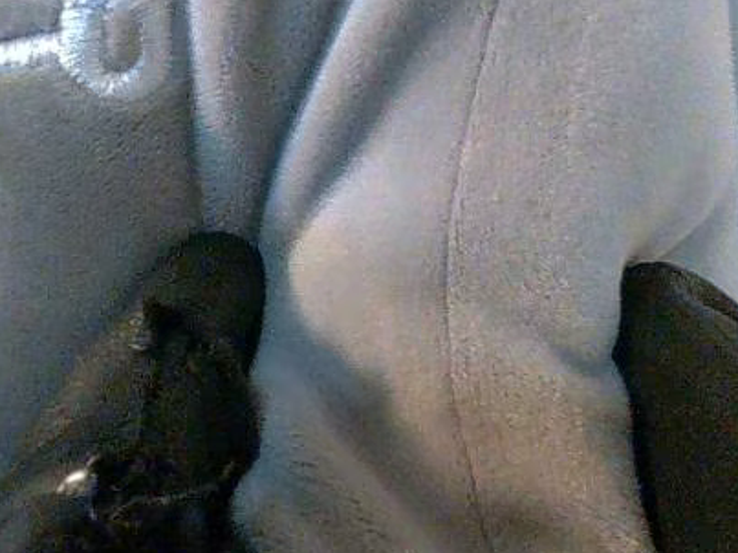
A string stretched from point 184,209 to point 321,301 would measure 2 cm.
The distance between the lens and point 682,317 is 8 cm.
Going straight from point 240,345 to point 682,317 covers 5 cm.
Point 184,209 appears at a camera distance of 9 cm.
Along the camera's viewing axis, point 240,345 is 8 cm out.
